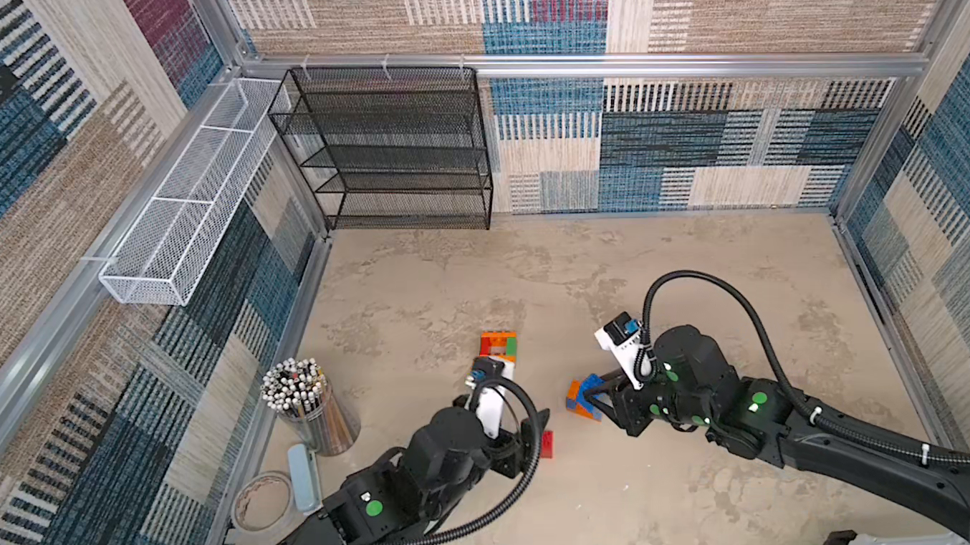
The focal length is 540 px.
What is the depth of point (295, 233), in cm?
116.5
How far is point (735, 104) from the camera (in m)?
1.073
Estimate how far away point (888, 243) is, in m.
1.109
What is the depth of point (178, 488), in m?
0.803
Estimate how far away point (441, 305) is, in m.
1.089
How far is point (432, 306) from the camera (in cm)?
108.9
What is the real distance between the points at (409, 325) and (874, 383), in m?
0.867
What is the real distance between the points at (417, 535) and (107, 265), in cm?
48.6
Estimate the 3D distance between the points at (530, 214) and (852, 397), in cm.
75.2
